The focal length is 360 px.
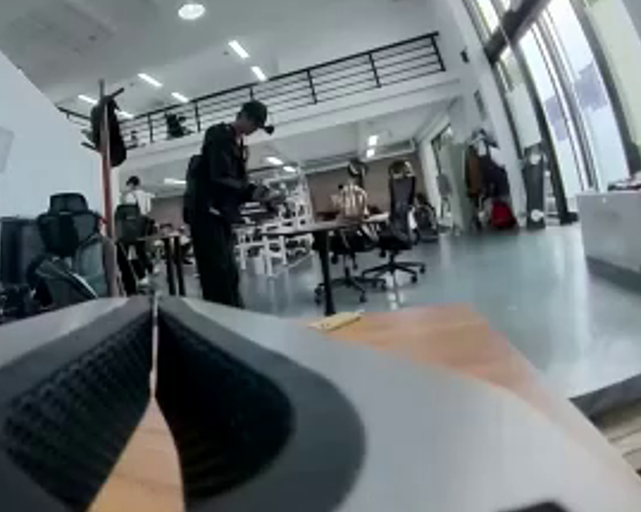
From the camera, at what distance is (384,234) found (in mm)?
3644

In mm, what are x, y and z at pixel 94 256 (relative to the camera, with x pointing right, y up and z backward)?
(-751, -44, -1103)

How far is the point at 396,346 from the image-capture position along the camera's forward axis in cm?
94.5

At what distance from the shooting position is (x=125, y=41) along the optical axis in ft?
14.324

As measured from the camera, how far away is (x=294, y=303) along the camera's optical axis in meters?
3.576

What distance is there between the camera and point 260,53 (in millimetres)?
5703

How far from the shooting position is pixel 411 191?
365.4cm

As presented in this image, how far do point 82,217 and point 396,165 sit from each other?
9.435 feet

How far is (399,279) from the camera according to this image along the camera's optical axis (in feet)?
12.528

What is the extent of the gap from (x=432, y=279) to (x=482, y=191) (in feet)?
8.347

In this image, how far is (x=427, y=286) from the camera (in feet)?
11.143

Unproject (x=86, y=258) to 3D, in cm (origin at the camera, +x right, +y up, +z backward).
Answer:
(-79.2, -5.6, -111.9)

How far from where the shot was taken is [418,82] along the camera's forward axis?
5842mm

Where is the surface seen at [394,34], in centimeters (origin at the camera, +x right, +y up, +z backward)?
(153.5, 358.5, -577.1)
